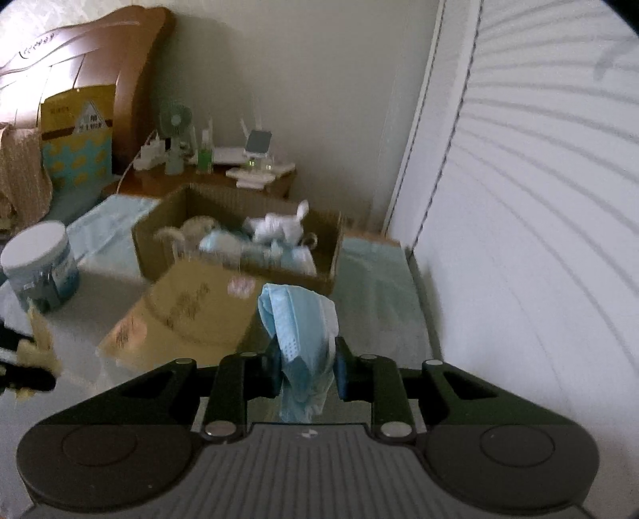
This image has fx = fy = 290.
| the surface at (493, 230) distance to camera | 24.8 cm. |
| 3D dist the surface at (78, 146) to the surface at (115, 258) | 61.6 cm. |
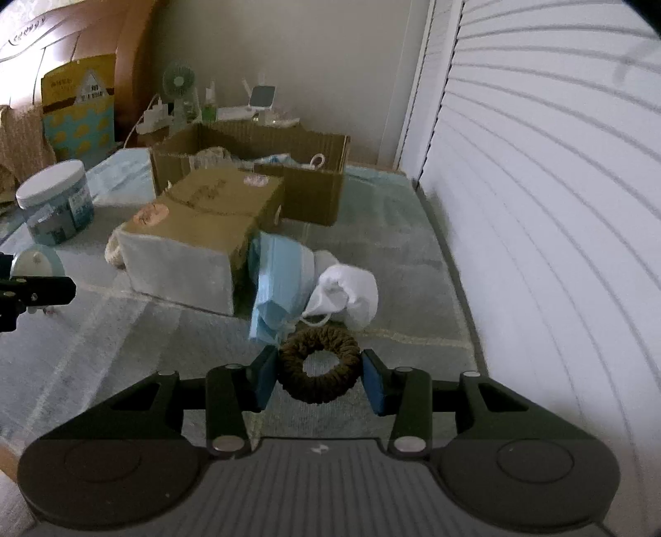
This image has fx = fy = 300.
| the surface at (188, 146) distance to camera | 37.1 cm. |
| 3D dist the surface at (502, 252) to the surface at (279, 42) | 95.3 cm. |
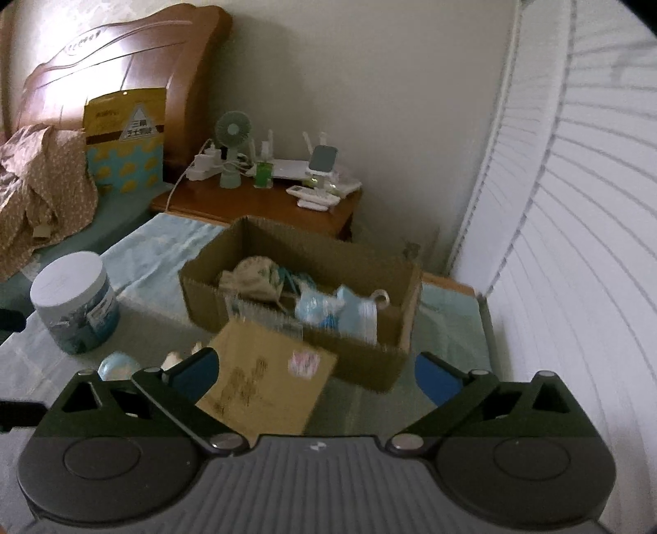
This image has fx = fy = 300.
| the surface at (380, 186) distance to camera | 90.8 cm. |
| 3D dist the surface at (419, 249) to the surface at (545, 307) | 74.5 cm. |
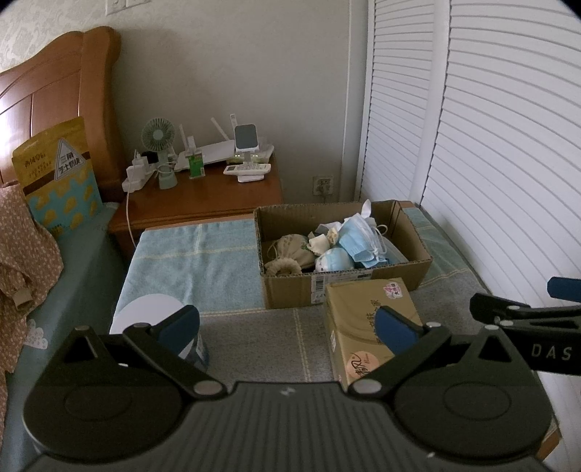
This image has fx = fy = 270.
| the surface at (270, 173) distance to camera | 79.7 cm. |
| 3D dist the surface at (425, 349) to the surface at (270, 173) | 77.1 cm. |
